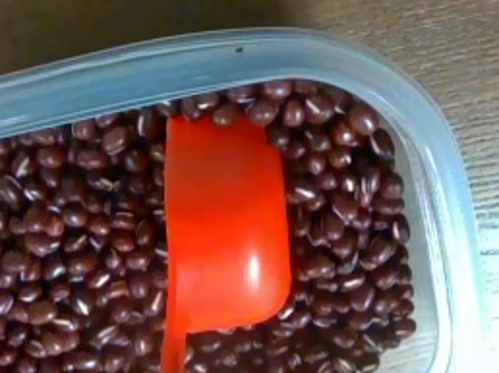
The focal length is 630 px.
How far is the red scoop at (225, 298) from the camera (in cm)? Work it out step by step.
Physical size ≈ 2.9 cm
Opposite edges: (165, 296), (285, 301)
Size in the image = √((285 − 165)² + (301 − 296)²) = 120 px
Distance = focal length × physical size / size in the image = 630 × 2.9 / 120 = 15.2 cm
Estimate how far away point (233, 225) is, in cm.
14.5
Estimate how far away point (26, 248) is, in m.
0.16
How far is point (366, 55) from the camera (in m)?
0.13
